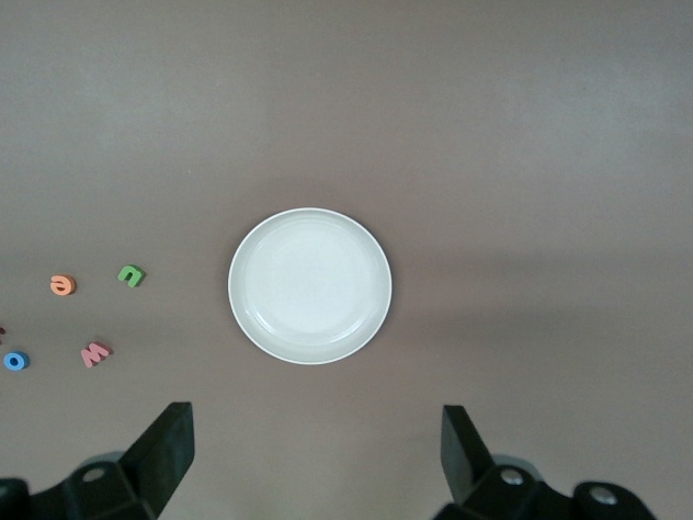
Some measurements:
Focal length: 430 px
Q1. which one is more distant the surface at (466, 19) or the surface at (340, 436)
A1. The surface at (340, 436).

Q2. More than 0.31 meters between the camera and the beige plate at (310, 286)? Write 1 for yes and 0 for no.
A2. 1

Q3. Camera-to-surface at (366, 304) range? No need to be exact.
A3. 0.54 meters.

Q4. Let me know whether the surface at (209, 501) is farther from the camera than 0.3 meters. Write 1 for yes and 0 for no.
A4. 1

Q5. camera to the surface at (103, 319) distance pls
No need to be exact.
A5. 0.54 meters.

